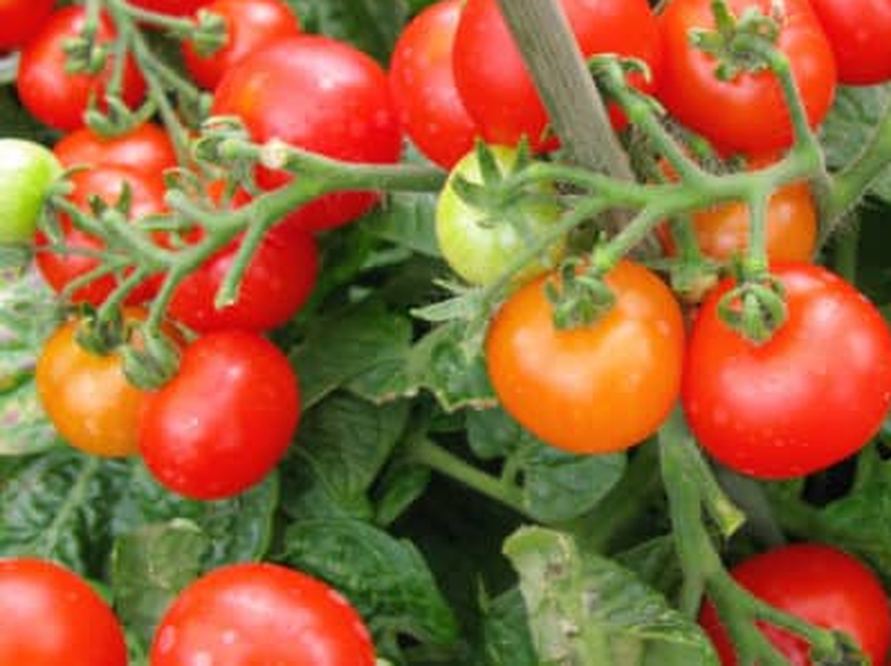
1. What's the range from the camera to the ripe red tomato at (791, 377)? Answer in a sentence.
Along the camera's viewing axis, the ripe red tomato at (791, 377) is 27.2 cm out.
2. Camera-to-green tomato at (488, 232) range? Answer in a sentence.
The range from the camera to the green tomato at (488, 232) is 27.4 cm.
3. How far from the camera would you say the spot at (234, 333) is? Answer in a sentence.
The distance from the camera to the spot at (234, 333) is 33.1 cm.
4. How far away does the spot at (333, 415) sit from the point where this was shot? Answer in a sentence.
Relative to the camera, the spot at (333, 415) sits at a depth of 37.2 cm.
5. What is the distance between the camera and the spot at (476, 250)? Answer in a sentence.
The distance from the camera to the spot at (476, 250) comes out to 27.6 cm.
